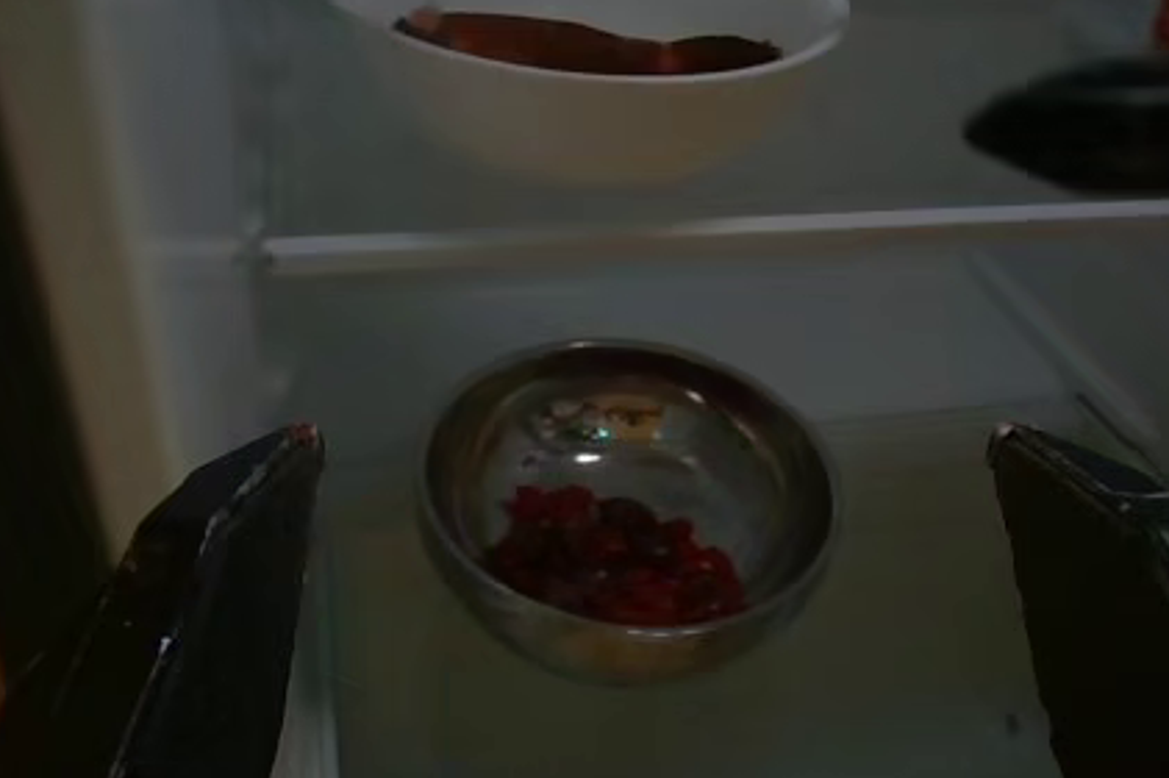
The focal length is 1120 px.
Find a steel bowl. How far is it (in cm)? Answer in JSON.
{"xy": [648, 423], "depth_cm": 50.1}
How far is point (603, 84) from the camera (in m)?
0.26
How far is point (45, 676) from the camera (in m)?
0.07
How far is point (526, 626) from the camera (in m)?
0.40
